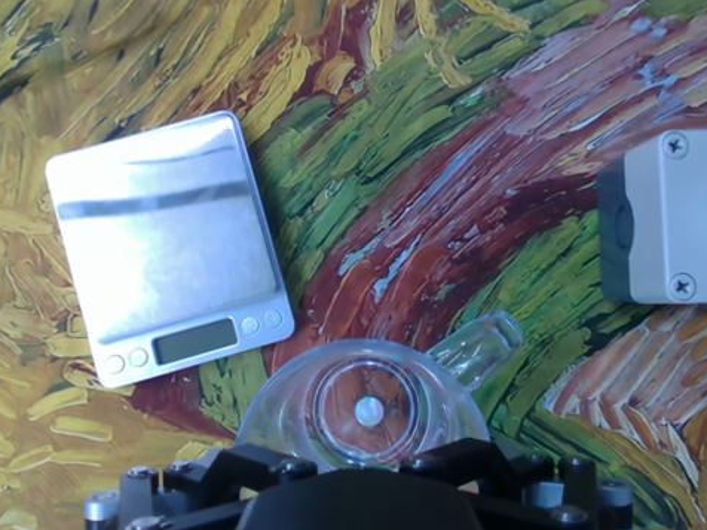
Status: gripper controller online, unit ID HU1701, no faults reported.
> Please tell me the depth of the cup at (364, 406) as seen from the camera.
14.1 inches
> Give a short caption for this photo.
Scale, clear mug and grey box on a painterly surface
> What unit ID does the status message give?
The unit ID is HU1701.
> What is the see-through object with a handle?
A clear mug
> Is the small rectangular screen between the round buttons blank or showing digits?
Blank
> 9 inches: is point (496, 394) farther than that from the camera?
yes
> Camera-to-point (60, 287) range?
14.4 inches
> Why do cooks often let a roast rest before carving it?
Resting helps the meat hold on to its juices when it is cut.
